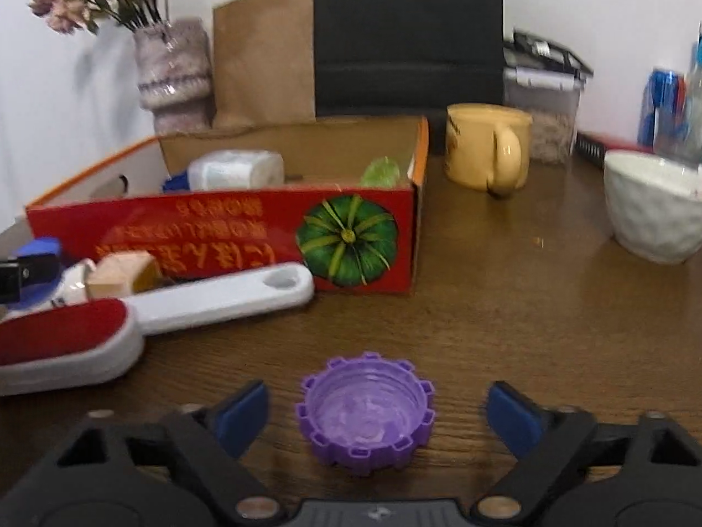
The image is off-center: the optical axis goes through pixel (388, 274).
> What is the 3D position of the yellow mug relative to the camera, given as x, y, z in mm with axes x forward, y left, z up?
(381, -107, 149)
